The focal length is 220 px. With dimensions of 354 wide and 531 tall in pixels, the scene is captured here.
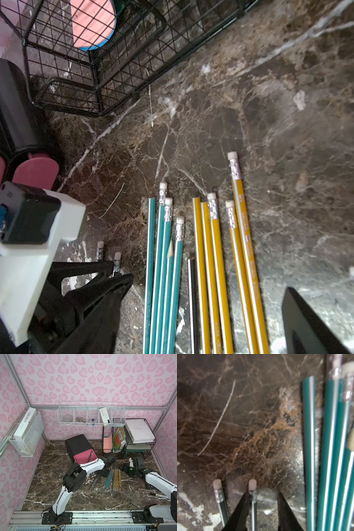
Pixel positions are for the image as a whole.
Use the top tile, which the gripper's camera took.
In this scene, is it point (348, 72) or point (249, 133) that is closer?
point (348, 72)

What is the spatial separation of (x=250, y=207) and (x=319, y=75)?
0.089 metres

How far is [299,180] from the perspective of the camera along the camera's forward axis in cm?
13.5

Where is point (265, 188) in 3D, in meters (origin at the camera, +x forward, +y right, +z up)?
(0.149, 0.063, -0.008)

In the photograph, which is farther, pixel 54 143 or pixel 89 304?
pixel 54 143

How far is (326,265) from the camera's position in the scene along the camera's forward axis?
127 mm

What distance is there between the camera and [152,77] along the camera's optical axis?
0.208 meters

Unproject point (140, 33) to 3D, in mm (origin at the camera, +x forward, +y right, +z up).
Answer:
(220, -35, 133)

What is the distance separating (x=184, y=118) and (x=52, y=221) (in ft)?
0.409

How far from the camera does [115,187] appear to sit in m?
0.255

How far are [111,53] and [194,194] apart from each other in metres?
0.181

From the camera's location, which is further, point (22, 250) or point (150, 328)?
point (150, 328)

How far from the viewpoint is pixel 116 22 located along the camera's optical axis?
22.7 cm

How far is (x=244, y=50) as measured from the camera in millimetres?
155

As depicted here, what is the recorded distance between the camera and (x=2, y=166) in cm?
27.9

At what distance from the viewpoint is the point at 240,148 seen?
159 mm

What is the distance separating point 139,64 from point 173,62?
45 millimetres

